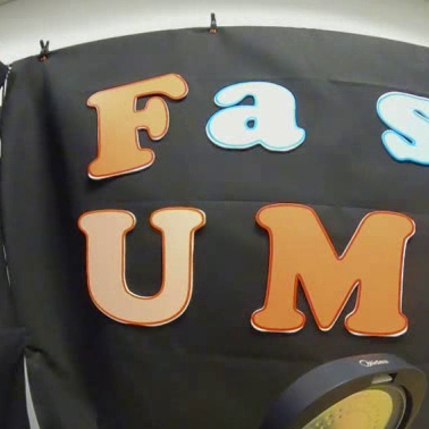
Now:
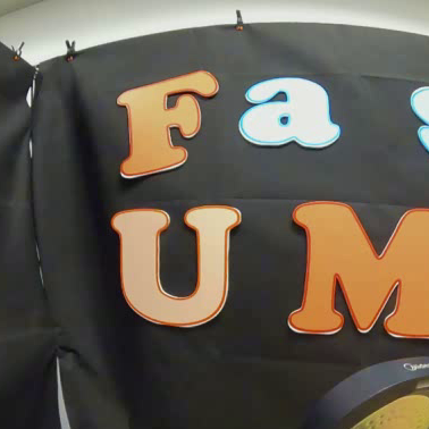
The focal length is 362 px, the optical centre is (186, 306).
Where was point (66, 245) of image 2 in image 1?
[33, 245]
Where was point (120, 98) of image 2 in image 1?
[91, 99]
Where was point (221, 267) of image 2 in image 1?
[186, 267]
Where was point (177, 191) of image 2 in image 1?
[143, 192]
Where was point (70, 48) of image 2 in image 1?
[44, 48]
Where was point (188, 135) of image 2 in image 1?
[156, 137]
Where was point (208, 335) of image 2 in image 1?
[172, 334]
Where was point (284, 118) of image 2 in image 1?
[250, 122]
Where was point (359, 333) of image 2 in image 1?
[320, 331]
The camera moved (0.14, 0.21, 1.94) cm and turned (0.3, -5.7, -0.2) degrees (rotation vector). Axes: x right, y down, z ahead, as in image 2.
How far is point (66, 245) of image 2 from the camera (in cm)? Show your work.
In image 1: (33, 245)
Lens distortion: too large to triangulate
Depth ≈ 98.1 cm
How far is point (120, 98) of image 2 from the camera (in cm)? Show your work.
In image 1: (91, 99)
Lens distortion: too large to triangulate
Depth ≈ 87.7 cm
